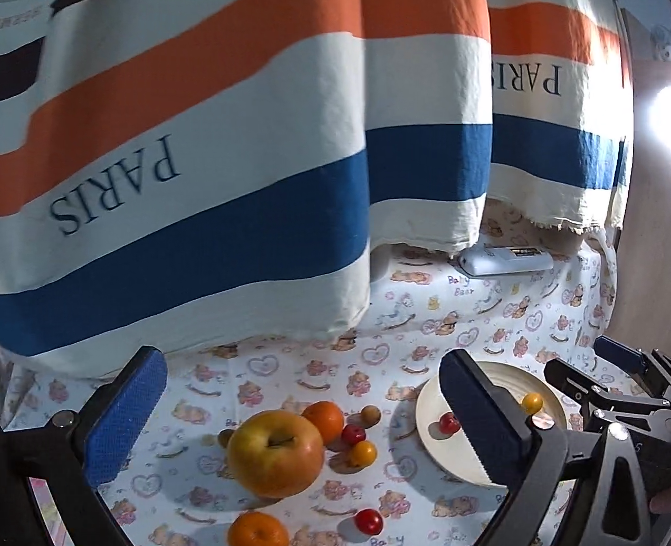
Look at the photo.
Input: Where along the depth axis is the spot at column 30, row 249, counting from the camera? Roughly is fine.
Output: It's 7in away.
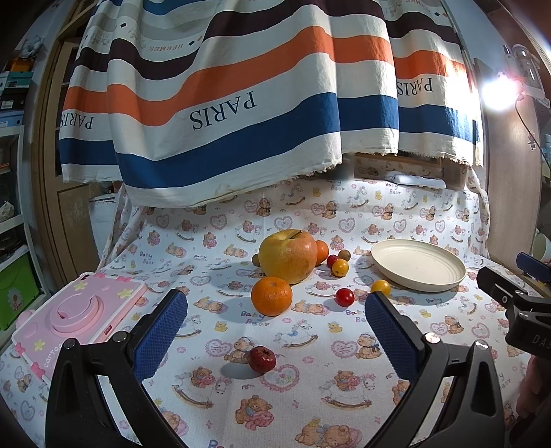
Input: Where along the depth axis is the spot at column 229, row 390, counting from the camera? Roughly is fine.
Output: It's 6in away.
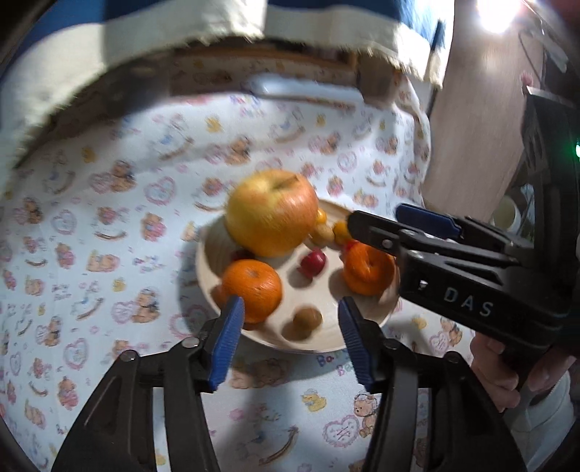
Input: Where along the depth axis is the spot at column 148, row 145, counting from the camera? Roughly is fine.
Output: It's 7in away.
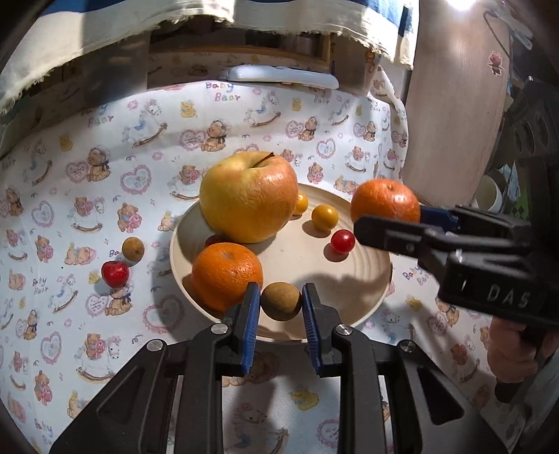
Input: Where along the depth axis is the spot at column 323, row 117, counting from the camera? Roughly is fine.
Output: It's 10in away.
